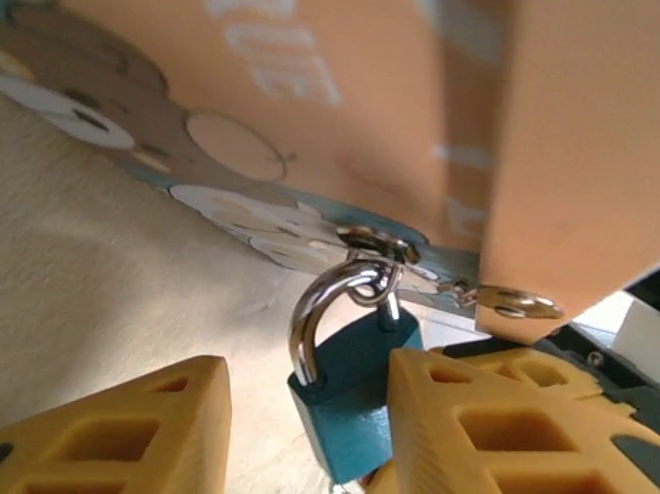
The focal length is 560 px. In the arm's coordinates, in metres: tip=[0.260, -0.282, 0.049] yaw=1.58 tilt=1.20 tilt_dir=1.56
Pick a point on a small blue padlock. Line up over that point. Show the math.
Small blue padlock: at (338, 383)
Going straight down, the gripper lands at: (304, 376)
Offset right in the picture ≈ 0.004 m
Offset up in the picture ≈ -0.004 m
Picture right, in the arm's axes = (cos(yaw), sin(yaw)) = (cos(1.58), sin(1.58)) = (-0.009, 1.000)
Picture up, in the arm's axes = (-sin(yaw), cos(yaw)) = (-1.000, -0.009)
Move = offset right × picture right + offset up × picture up = 0.004 × (-0.009, 1.000) + (-0.004) × (-1.000, -0.009) = (0.004, 0.004) m
Target = tip + move = (0.260, -0.282) + (0.004, 0.004) = (0.264, -0.278) m
Distance to move = √(0.004² + 0.004²) = 0.006 m
Lined up before moving (within 0.02 m)? 0.006 < 0.02, so yes
